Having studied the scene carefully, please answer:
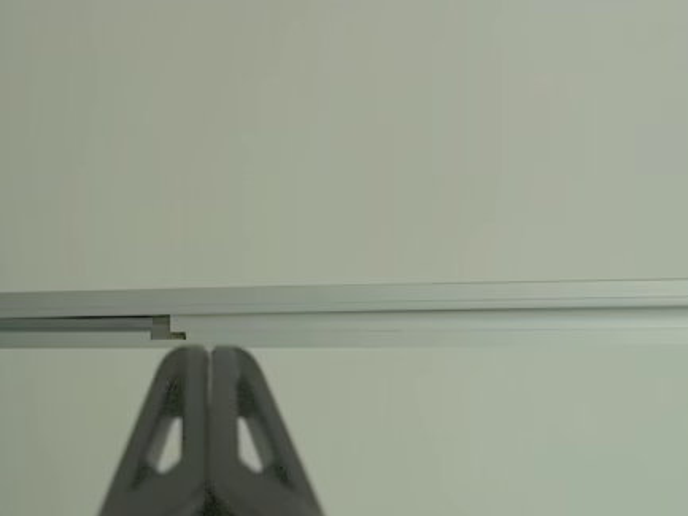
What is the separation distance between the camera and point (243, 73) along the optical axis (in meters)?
0.601

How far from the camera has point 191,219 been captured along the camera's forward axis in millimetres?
636

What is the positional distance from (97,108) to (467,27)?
11.23 inches

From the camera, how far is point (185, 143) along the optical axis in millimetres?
613

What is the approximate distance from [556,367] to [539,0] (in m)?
0.318

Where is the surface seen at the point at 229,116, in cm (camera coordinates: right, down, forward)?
(-9.0, -11.0, 61.1)

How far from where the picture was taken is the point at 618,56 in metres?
0.638

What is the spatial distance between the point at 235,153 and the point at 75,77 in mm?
136

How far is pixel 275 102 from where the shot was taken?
61.2 centimetres

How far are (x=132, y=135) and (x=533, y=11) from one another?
0.314 metres

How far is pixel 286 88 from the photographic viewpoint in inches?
24.00

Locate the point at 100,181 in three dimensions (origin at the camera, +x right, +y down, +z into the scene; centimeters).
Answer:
(-19.5, -6.2, 61.4)

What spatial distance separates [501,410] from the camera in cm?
74.1

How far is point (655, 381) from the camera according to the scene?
758mm

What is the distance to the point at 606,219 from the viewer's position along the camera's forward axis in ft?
2.256

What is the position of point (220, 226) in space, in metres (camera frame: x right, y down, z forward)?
(-0.103, -0.026, 0.642)
